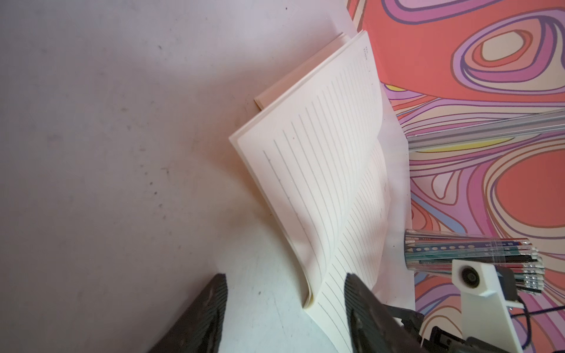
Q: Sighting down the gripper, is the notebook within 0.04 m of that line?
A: No.
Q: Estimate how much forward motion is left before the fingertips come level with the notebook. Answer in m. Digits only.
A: 0.05
